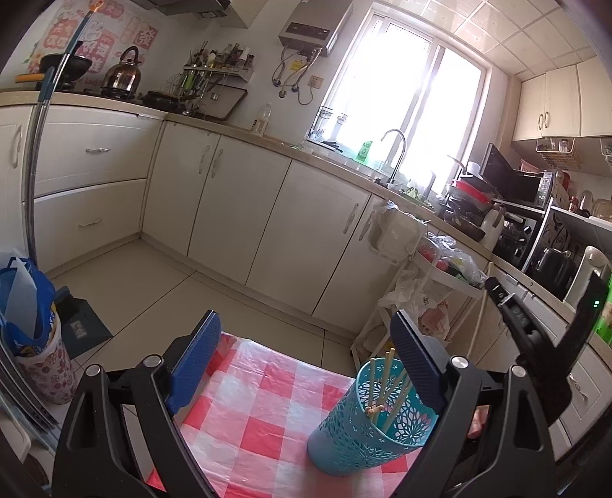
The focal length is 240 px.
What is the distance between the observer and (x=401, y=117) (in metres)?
1.380

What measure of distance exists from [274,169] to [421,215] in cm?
67.5

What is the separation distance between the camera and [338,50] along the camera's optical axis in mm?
1194

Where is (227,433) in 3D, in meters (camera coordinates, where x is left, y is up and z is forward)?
(0.100, -0.241, 0.227)

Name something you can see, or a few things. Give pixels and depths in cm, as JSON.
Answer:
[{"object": "checked tablecloth", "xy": [245, 421], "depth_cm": 25.4}]

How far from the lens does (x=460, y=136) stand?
134.0cm

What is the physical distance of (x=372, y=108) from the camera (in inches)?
54.59

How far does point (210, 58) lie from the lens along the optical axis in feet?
3.733

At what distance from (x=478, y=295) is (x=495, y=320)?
18.7 cm

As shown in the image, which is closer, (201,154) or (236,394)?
(236,394)

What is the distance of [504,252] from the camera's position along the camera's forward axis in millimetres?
985

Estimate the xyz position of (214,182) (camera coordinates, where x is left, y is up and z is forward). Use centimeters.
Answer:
(42.8, 31.8, 103.6)

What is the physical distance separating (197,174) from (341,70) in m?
1.212

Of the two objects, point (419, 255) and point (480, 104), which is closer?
point (419, 255)

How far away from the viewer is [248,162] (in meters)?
0.990

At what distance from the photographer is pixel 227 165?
3.294ft

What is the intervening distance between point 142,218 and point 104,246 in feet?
0.989

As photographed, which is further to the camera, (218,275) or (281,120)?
(281,120)
